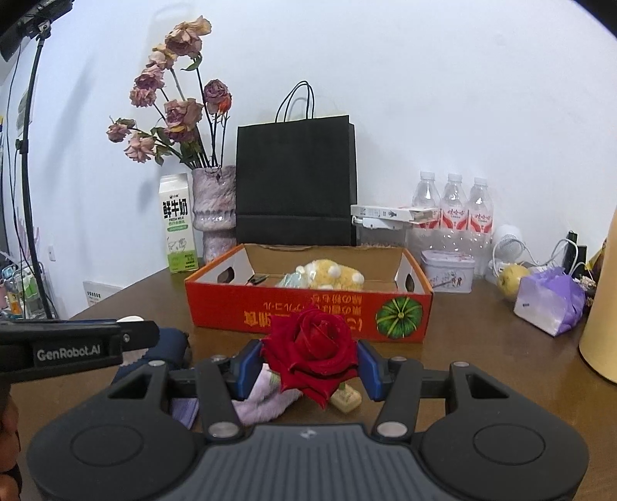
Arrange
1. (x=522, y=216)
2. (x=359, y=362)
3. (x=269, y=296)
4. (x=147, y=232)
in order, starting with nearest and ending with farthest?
(x=359, y=362)
(x=269, y=296)
(x=522, y=216)
(x=147, y=232)

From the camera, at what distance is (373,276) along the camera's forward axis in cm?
55.1

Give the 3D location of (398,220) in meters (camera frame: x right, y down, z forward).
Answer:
(0.164, -0.104, 0.501)

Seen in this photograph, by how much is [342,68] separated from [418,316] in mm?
572

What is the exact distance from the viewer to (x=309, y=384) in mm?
123

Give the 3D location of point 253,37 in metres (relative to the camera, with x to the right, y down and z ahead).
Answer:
(-0.147, -0.632, 0.546)

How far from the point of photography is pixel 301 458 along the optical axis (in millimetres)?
47

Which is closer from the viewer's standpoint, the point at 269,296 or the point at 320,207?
the point at 269,296

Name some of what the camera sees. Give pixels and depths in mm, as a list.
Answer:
- plush toy (329, 277): 402 mm

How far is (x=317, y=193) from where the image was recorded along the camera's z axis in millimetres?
538

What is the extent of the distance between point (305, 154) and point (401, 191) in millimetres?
230

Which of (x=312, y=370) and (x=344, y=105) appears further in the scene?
(x=344, y=105)

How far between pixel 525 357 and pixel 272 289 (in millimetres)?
344

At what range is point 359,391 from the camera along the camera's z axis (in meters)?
0.267

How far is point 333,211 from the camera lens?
53.8 centimetres

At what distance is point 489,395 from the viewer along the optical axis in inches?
2.76

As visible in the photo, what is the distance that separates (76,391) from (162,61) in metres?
0.633

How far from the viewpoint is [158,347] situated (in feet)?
0.911
